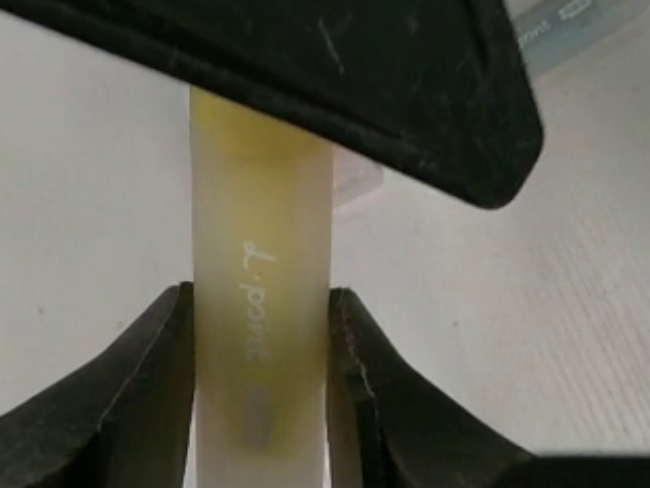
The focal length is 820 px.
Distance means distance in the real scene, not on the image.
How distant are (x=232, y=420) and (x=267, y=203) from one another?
0.039 meters

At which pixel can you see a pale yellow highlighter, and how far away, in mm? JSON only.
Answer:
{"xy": [253, 226], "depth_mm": 133}

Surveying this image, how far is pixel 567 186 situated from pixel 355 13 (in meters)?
0.227

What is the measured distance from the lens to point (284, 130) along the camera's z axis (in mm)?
130

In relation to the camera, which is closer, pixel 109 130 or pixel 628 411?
pixel 628 411

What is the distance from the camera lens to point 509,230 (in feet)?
1.008

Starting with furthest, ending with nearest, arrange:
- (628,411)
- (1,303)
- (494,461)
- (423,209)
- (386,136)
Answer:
(1,303)
(423,209)
(628,411)
(386,136)
(494,461)

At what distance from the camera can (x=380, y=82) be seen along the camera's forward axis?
99 millimetres

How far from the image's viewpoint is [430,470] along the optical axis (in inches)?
2.82

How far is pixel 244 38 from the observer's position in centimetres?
9.3

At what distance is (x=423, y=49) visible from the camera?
99mm

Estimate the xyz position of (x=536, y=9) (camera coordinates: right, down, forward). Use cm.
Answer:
(8.1, -9.0, 31.2)

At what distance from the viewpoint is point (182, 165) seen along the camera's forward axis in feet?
1.120

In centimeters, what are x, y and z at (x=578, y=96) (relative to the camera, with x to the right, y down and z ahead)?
(9.6, -5.6, 31.0)

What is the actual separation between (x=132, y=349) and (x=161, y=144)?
0.805ft

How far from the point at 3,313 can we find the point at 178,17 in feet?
0.953

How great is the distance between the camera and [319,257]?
0.139 meters

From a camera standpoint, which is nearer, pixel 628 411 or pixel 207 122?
pixel 207 122
